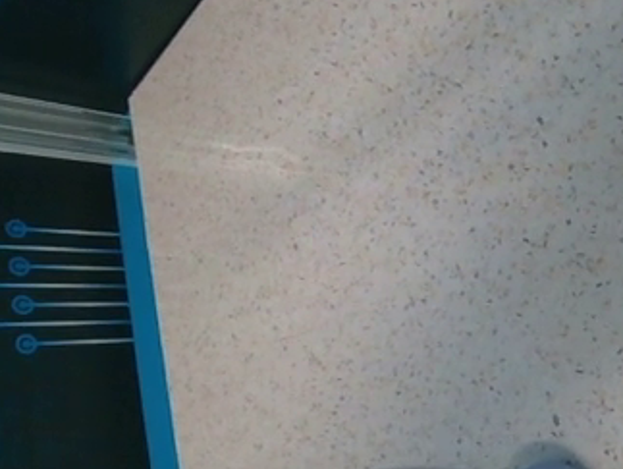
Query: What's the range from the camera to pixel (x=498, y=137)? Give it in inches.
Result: 14.8 inches.
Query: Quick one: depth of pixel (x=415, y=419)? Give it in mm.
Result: 411 millimeters.
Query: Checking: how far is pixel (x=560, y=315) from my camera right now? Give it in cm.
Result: 33.7 centimeters.
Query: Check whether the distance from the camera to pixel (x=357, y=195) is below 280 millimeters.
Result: Nope.
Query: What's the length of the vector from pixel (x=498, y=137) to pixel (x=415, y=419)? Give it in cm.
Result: 16.0 centimeters.
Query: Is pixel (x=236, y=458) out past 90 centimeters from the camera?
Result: Nope.
